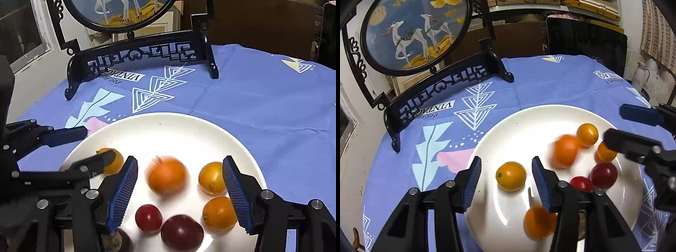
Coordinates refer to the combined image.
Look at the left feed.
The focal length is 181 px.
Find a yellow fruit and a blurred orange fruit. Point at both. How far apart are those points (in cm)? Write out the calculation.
Yellow fruit: pixel (212, 178), depth ≈ 17.0 cm
Blurred orange fruit: pixel (167, 176), depth ≈ 16.9 cm
Offset across the image ≈ 4.4 cm
Depth offset = 17.0 - 16.9 = 0.1 cm
Straight-line distance = sqrt(offset across the image^2 + depth offset^2) = sqrt(4.4^2 + 0.1^2) = 4.4 cm
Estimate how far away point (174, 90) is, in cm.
37.0
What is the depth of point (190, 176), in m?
0.210
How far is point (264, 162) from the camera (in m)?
0.216
